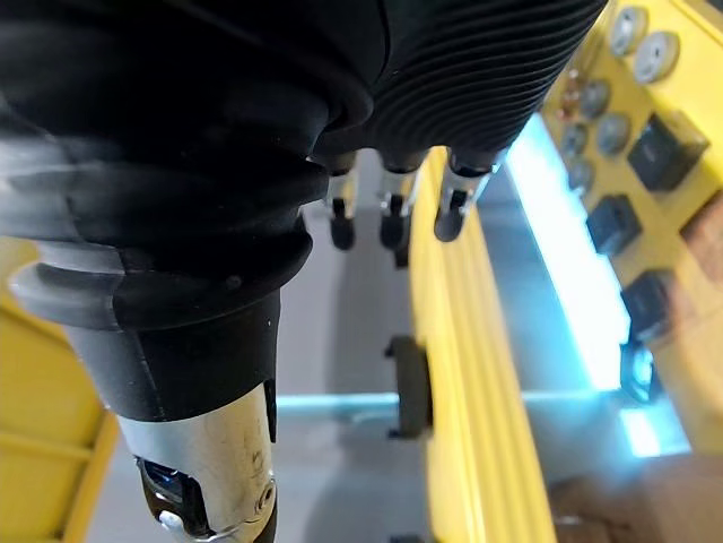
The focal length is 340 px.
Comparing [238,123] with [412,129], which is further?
[412,129]

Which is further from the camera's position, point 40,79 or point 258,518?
point 258,518

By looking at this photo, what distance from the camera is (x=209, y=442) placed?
0.080 metres

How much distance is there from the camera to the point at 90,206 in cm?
4.6

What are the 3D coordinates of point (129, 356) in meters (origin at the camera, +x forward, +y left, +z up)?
(0.062, 0.041, -0.013)

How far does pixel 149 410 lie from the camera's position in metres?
0.070

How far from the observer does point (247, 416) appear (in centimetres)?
8.3

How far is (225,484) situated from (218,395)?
0.105ft

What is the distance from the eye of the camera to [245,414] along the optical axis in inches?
3.23

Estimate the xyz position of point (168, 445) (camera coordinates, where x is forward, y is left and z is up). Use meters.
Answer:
(0.076, 0.041, -0.036)

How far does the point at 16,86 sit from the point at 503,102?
0.295 ft

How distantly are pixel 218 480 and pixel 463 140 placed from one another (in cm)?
11.4

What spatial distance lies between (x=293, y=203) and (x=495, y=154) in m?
0.079

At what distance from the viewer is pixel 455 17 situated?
0.060m

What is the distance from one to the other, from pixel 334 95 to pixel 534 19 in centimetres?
3.9

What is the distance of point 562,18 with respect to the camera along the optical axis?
0.063 m

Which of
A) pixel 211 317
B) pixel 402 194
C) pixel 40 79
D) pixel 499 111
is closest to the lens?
pixel 40 79

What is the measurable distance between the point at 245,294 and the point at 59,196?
2.9 centimetres

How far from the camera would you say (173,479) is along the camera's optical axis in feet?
0.272

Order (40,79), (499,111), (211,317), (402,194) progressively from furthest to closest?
(402,194) > (499,111) > (211,317) > (40,79)

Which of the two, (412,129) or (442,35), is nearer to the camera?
(442,35)

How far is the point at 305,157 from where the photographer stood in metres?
0.064

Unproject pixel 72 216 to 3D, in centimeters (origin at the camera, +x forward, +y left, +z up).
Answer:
(4.6, 3.8, 0.9)
